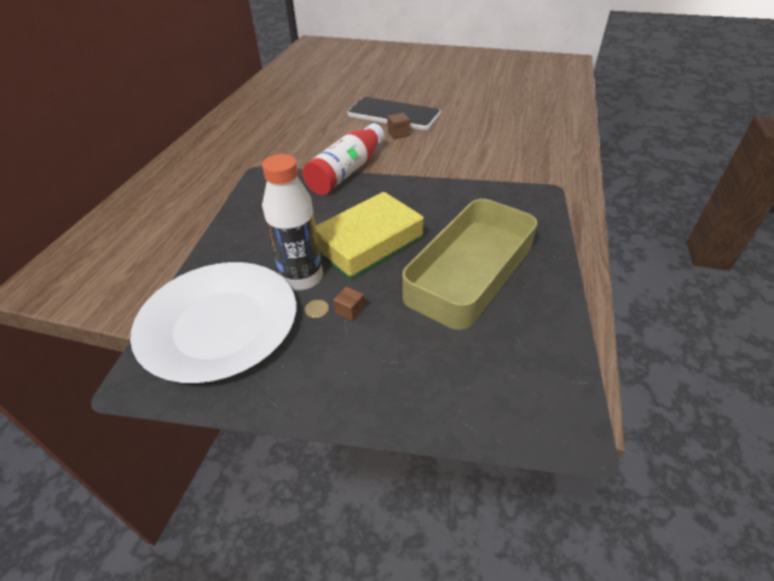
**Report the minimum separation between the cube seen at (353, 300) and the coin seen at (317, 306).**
around 8 millimeters

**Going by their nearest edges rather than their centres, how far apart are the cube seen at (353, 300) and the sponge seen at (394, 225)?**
around 30 millimeters

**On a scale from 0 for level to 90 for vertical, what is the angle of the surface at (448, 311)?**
around 90 degrees

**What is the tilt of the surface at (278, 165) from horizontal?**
around 1 degree

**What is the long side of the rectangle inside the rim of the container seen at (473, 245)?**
around 167 millimeters

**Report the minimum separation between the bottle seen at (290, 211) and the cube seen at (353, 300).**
around 44 millimeters

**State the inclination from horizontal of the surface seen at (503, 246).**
around 0 degrees

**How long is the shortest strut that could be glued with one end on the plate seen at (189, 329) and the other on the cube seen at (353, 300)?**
around 38 millimeters

